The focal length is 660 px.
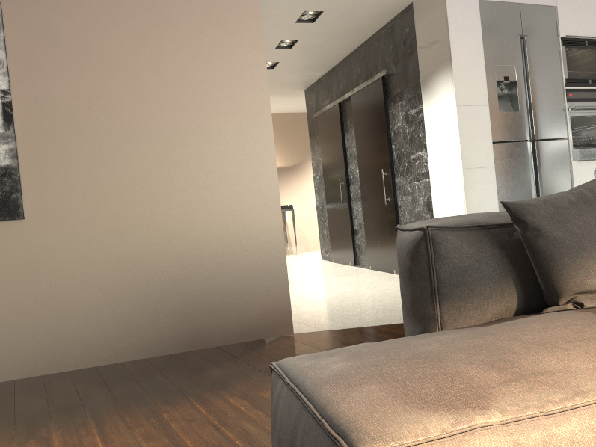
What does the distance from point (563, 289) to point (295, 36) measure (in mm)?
5414

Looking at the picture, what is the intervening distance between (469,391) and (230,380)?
213 centimetres

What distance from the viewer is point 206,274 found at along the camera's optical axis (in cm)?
401

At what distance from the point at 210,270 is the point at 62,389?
1017 mm

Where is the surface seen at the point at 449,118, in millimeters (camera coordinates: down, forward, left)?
(-864, 5281, -1236)

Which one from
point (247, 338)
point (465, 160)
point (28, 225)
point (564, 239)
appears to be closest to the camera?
point (564, 239)

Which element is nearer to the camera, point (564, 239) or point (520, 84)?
point (564, 239)

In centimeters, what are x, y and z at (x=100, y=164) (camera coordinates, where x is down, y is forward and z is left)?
(-34, 389, 110)

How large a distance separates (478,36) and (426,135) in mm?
969

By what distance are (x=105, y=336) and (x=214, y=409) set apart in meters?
1.41

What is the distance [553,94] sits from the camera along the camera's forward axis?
5541mm

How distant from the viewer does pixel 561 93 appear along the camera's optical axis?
18.3ft

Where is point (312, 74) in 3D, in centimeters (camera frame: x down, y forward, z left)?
(-194, 858, -20)

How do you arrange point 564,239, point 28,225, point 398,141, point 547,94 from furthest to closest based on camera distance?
point 398,141, point 547,94, point 28,225, point 564,239

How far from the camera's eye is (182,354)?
3.91 metres

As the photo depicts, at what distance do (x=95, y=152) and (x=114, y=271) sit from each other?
2.24ft

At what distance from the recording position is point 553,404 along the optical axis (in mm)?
1086

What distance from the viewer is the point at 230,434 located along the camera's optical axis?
237 cm

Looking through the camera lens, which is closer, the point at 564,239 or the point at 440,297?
the point at 564,239

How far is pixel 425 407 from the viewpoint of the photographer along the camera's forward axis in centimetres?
112

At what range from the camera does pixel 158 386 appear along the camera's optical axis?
3.23 m

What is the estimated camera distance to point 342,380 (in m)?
1.35

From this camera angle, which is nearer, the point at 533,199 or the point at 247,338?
the point at 533,199
